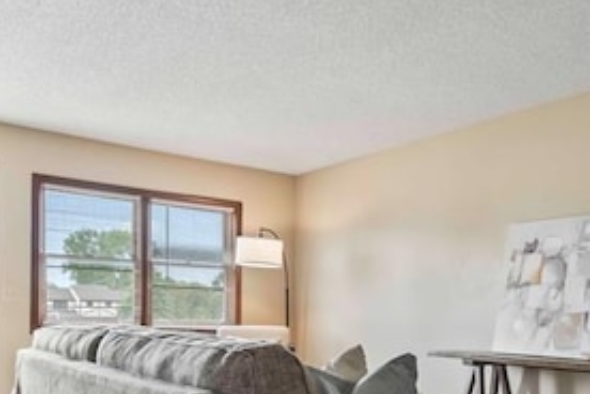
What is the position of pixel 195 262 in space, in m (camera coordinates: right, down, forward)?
(-0.92, 0.65, 6.57)

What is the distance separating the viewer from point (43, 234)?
582 cm

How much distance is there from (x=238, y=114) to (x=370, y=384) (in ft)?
11.4

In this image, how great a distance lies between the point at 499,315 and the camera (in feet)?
14.5

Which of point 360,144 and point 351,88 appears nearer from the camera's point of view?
point 351,88

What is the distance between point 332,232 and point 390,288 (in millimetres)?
1031

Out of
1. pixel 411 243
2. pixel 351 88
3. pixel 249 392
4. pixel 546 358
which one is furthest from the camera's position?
pixel 411 243

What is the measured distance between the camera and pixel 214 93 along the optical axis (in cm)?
461

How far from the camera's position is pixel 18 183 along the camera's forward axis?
18.7 feet

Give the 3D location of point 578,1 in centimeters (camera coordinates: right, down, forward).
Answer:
(130, -89, 300)

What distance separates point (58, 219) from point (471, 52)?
381 cm

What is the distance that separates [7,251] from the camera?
18.4 ft

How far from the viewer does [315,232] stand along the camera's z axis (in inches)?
265

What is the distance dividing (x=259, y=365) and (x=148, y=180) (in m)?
4.89

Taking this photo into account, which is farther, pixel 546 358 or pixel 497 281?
pixel 497 281

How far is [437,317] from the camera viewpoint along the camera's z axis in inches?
202

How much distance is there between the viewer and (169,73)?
430cm

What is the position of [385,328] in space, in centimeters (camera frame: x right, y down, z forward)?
(79, 114, 563)

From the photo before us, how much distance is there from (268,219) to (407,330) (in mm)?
2101

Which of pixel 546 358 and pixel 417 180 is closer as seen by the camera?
pixel 546 358

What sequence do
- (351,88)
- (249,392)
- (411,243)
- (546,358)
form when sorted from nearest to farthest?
(249,392) → (546,358) → (351,88) → (411,243)

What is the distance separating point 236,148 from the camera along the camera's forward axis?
611cm

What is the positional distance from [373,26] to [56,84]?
2.20m
